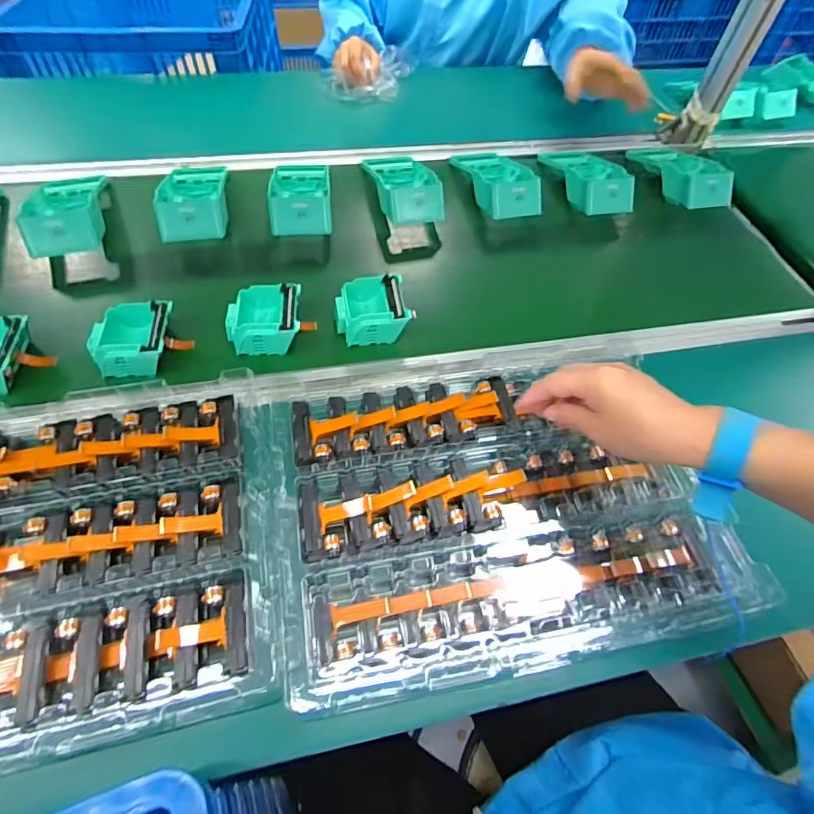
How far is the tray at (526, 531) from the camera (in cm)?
42.3
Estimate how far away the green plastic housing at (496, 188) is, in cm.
72.0
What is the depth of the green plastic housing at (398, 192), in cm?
69.8
